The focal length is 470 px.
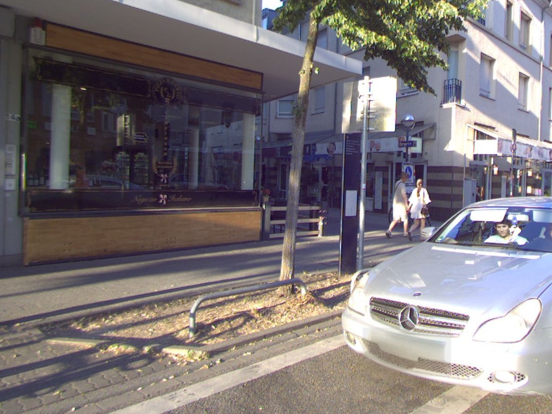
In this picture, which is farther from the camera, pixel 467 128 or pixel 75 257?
pixel 467 128

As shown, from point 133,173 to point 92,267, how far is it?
10.9 m

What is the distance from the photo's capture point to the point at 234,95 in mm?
10027

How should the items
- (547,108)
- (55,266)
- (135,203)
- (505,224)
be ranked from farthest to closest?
(547,108) > (135,203) > (55,266) > (505,224)

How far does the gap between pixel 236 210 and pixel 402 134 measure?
364 inches

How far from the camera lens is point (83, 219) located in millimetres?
8298

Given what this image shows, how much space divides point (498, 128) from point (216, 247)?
14235 mm

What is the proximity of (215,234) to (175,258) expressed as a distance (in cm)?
158

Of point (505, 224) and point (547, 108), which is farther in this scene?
point (547, 108)

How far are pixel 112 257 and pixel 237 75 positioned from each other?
4288 millimetres

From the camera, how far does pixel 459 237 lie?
5.20 m

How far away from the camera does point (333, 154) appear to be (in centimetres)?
2363

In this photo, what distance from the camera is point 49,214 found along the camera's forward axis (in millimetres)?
7955

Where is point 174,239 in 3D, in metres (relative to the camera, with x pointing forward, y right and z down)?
(9.35, -1.88, 0.58)

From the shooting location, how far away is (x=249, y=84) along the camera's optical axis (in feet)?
33.8

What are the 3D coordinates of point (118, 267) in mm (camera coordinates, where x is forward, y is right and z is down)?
(7774, -2387, 884)

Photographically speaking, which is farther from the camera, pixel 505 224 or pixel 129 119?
pixel 129 119

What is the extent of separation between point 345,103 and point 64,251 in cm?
501

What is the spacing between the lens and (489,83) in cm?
1856

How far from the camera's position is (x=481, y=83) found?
17.7 meters

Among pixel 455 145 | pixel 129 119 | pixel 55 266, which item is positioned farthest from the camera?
pixel 129 119

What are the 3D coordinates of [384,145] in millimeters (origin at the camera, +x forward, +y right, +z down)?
(18084, 4243, -2321)

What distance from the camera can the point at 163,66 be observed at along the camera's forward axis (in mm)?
9056
